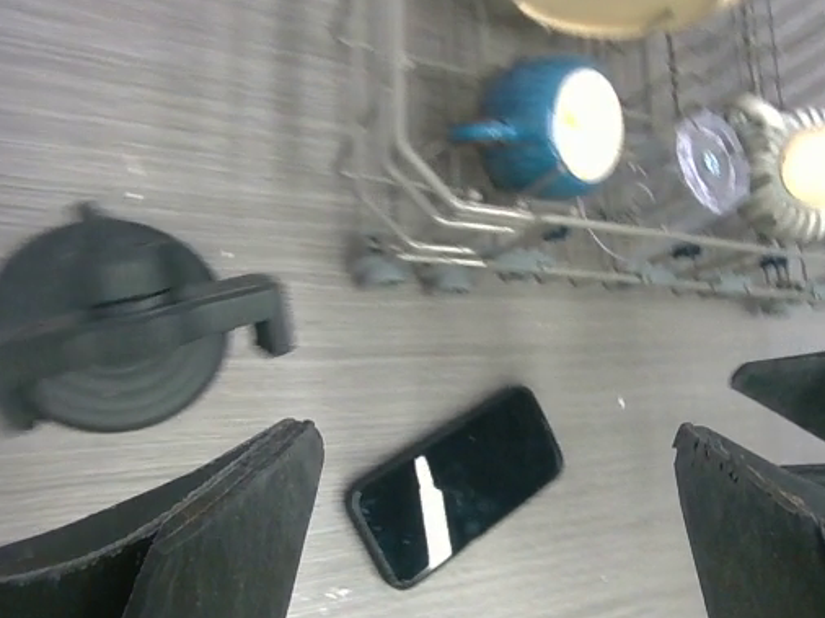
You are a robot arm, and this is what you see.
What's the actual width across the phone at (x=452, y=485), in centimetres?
7.5 centimetres
